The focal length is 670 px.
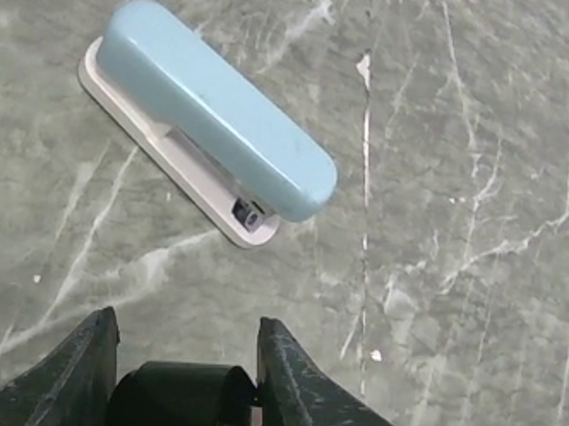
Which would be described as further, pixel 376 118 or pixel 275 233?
pixel 376 118

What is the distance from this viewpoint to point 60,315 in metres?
0.224

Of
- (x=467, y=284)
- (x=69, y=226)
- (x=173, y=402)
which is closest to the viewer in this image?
(x=173, y=402)

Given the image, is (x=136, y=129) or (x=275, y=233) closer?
(x=136, y=129)

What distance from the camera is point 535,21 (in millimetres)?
548

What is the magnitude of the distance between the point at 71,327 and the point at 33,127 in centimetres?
7.5

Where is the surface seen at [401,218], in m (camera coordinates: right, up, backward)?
(0.061, -0.003, -0.363)

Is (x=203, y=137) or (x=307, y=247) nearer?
(x=203, y=137)

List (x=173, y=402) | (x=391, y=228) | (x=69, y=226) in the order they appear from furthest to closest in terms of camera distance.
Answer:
(x=391, y=228)
(x=69, y=226)
(x=173, y=402)

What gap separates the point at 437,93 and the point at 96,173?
245mm

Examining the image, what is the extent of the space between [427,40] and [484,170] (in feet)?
0.292

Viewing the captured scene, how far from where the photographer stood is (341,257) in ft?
1.061

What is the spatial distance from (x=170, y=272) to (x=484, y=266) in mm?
210

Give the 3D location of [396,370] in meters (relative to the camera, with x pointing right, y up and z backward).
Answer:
(0.053, -0.075, -0.323)

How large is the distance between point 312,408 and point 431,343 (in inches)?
10.39

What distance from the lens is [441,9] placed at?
1.511 ft

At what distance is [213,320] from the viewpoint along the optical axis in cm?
26.5

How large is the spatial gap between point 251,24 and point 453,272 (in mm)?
171

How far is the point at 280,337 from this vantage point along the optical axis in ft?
0.422

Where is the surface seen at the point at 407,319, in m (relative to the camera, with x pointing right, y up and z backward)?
(0.060, -0.053, -0.339)

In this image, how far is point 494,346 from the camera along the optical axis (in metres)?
0.379

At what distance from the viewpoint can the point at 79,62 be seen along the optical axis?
0.863 ft

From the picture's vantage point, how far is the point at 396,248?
352 millimetres
